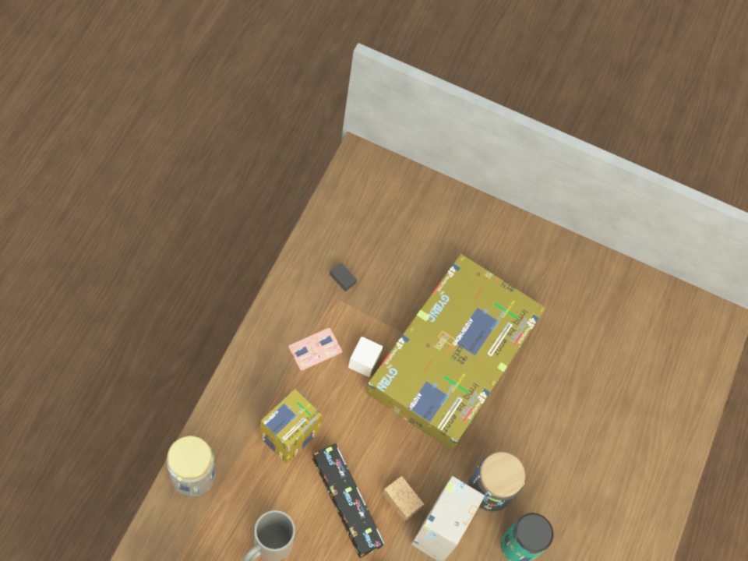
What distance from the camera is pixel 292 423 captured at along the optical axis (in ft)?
6.236

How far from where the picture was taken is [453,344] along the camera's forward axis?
2041 millimetres

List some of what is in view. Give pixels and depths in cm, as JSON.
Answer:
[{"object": "block", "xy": [343, 276], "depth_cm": 212.4}, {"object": "box", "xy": [347, 500], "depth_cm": 192.9}]

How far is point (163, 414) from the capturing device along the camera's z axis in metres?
2.693

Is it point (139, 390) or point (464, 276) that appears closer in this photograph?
point (464, 276)

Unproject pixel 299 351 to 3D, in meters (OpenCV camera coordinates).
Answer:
(-0.138, 0.130, 2.072)

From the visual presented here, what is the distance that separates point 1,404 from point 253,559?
105.1 cm

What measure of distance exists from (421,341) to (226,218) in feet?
3.416

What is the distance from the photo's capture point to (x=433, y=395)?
199.7 cm

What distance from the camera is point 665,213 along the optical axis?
2049 millimetres

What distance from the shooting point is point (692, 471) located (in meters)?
2.053

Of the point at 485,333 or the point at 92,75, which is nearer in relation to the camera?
the point at 485,333

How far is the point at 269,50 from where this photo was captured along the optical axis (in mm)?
3153

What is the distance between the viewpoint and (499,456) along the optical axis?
6.273 ft

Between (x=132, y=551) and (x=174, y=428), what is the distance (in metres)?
0.796

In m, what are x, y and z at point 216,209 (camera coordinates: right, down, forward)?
(-0.411, -0.187, 2.932)

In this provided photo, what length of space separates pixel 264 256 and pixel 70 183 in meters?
0.545

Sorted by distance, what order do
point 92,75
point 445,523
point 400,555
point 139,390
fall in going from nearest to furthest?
point 445,523 < point 400,555 < point 139,390 < point 92,75
